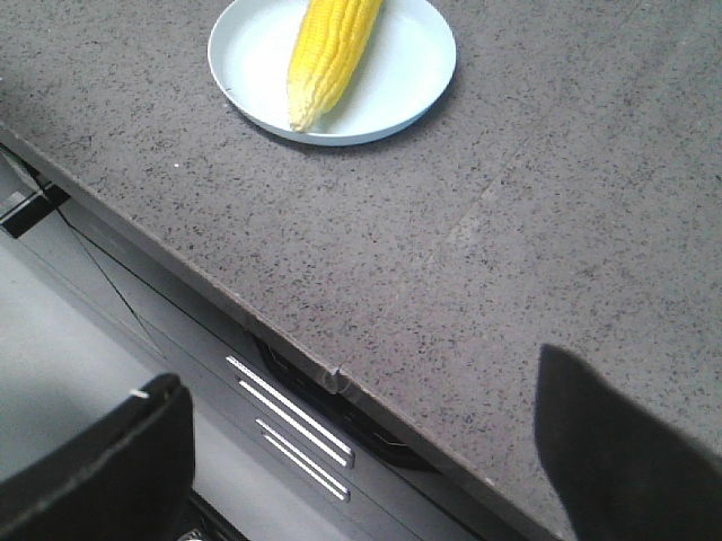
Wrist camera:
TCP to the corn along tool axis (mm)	304
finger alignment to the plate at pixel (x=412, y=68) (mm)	right: 37, up: 57
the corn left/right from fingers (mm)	left: 25
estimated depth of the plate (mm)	432
